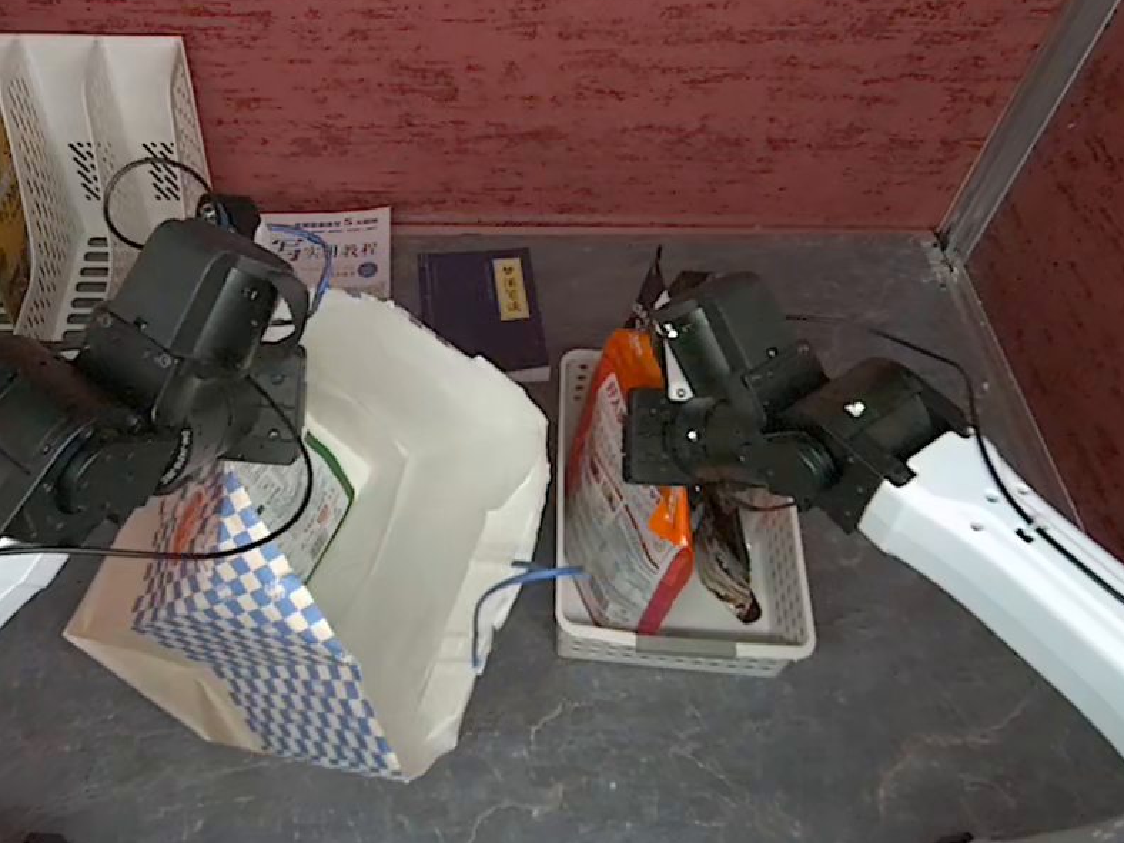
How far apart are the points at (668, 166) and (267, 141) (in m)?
0.464
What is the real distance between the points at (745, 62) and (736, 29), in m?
0.038
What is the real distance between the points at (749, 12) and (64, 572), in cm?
88.3
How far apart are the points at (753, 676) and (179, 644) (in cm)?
49.5
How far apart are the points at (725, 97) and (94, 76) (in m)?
0.660
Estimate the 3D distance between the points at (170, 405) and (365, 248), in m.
0.754
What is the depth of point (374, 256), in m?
1.181
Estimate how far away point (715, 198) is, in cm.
124.1
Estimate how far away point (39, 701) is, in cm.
88.4
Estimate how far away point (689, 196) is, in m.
1.233
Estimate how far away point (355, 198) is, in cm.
124.5
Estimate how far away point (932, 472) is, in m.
0.506
